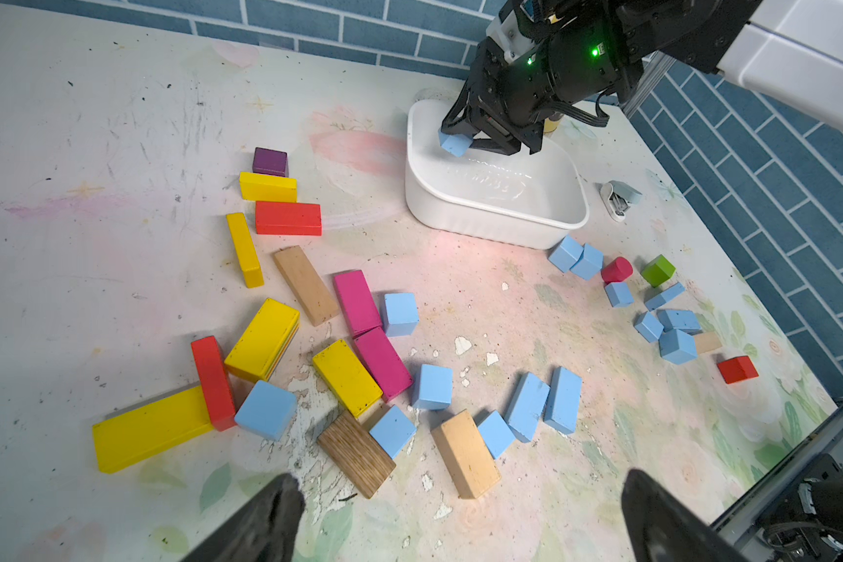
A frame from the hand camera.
distance camera to the light blue cube at pixel (265,413) - 23.5 centimeters
object width the light blue cube at pixel (265,413) - 3.4 centimeters
